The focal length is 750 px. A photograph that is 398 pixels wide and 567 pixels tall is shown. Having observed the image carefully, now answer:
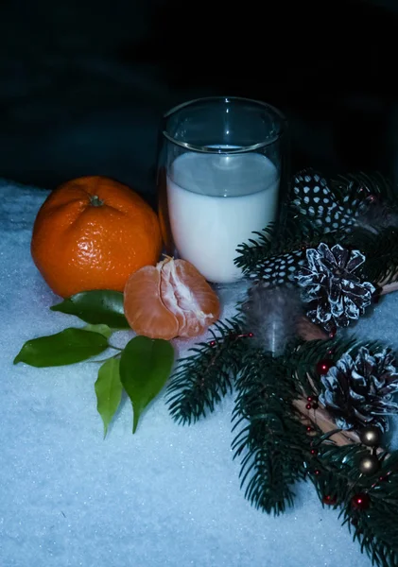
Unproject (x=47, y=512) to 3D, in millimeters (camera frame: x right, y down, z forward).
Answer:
(-100, 152, 493)

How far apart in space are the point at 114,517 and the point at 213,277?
26cm

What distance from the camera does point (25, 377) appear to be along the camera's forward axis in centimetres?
59

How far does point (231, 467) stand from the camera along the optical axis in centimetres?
52

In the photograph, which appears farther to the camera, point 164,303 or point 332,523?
point 164,303

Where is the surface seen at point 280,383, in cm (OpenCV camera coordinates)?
(6, 7, 51)

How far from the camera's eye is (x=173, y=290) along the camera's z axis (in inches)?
23.7

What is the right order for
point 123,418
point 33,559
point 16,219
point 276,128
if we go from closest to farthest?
point 33,559 < point 123,418 < point 276,128 < point 16,219

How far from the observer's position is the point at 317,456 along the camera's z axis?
1.54 feet

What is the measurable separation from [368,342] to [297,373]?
0.18 feet

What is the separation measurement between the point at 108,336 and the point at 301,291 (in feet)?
0.55

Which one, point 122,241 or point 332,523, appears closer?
point 332,523

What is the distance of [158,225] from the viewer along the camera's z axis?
2.23 ft

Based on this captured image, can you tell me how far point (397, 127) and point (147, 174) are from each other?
1.20 feet

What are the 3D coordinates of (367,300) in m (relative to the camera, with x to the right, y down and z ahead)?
(0.12, 0.01, 0.54)

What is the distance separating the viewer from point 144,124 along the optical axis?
3.76 feet

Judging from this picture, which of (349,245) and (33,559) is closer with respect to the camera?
(33,559)

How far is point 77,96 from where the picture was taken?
1.15 m

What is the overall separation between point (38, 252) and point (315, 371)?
0.27 meters

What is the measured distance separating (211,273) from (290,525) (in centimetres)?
26

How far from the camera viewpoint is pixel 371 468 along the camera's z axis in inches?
17.6

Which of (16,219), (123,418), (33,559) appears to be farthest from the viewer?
(16,219)

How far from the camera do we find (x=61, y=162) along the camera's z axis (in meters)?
1.15
